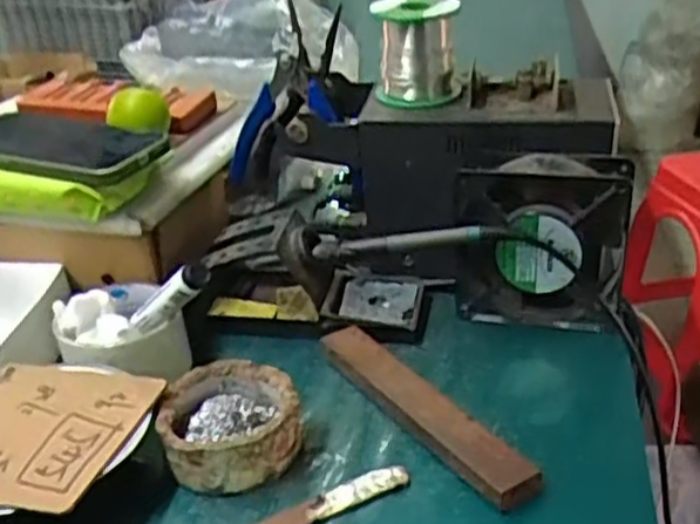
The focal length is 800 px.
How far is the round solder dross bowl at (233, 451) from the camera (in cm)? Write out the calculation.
Edges: (154, 425), (302, 425)
Real size ~ 8.8 cm
Apparent size = 302 - 154 = 148 px
Depth = focal length * real size / apparent size = 800 * 8.8 / 148 = 47.6 cm
